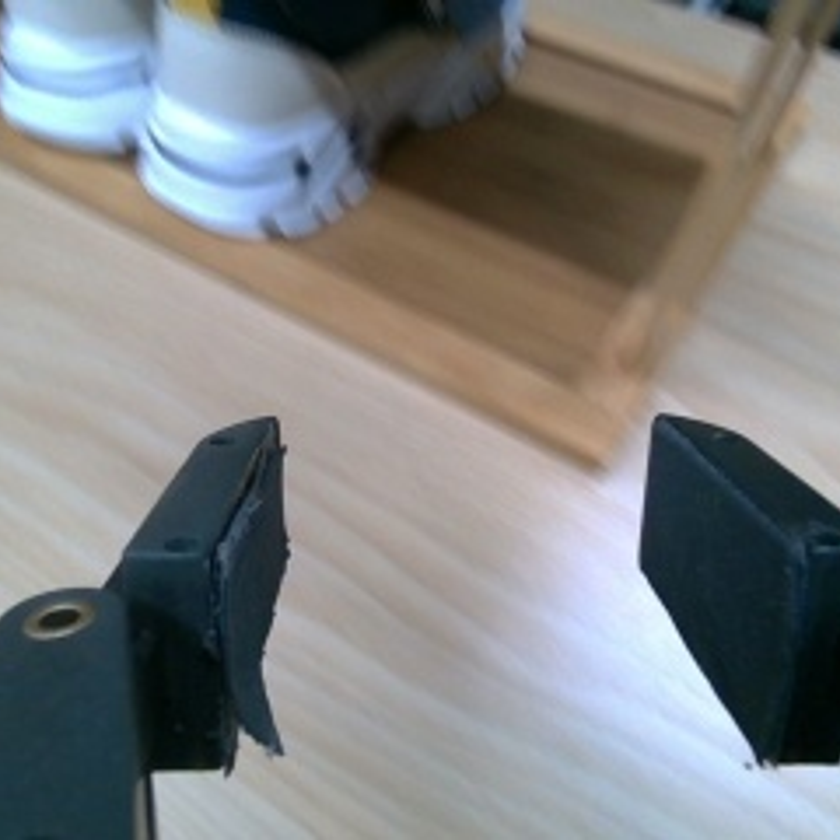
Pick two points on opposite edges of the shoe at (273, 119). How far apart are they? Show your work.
Physical size ≈ 13.4 cm
Endpoints: (145, 119), (456, 119)
Apparent size = 456 − 145 = 311 px
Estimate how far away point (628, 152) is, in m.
0.330
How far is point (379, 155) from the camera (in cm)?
32.3
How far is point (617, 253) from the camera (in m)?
0.295
